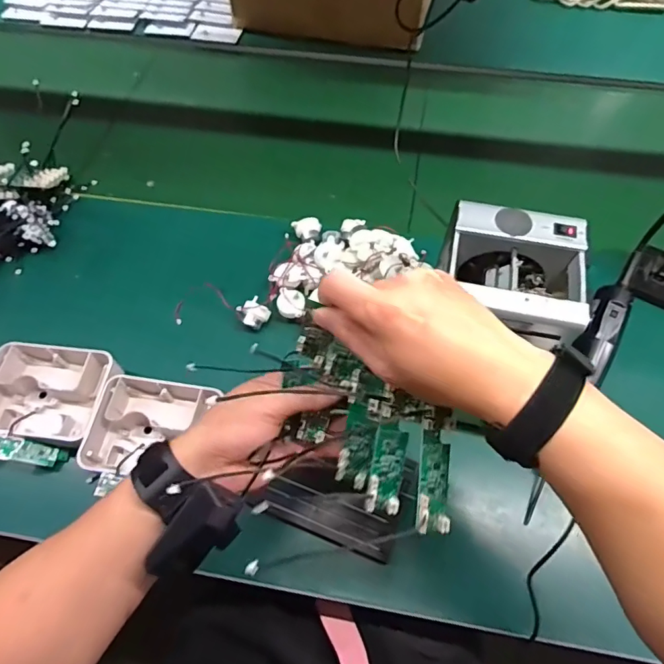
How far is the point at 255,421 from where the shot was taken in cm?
34.8

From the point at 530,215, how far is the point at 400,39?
0.530 metres

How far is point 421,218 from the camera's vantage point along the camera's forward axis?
0.674 meters

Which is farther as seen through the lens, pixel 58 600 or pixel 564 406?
pixel 58 600

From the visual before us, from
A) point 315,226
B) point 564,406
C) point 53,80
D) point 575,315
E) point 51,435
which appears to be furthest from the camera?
point 53,80

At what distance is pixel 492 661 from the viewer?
0.496 m

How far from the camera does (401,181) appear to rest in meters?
0.707

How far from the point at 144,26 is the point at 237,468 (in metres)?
0.928

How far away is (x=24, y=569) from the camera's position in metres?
0.338

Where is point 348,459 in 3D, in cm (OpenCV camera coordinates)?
(1.2, 9.7, 36.7)

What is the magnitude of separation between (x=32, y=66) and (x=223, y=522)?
3.247 ft

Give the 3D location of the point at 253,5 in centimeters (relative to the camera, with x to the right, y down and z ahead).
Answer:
(-13.8, -57.1, 83.9)

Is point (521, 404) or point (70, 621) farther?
point (70, 621)

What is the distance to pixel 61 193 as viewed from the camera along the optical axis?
676 mm

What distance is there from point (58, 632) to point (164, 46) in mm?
881

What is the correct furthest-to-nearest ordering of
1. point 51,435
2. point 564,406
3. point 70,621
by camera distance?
point 51,435
point 70,621
point 564,406

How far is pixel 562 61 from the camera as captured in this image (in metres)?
1.017

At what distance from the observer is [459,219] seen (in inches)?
18.03

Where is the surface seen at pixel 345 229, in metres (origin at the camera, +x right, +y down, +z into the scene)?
(0.017, -0.131, 0.615)

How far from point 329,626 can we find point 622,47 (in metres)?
1.142

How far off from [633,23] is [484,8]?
28.9cm

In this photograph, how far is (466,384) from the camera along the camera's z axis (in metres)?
0.274

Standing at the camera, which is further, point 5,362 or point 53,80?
point 53,80
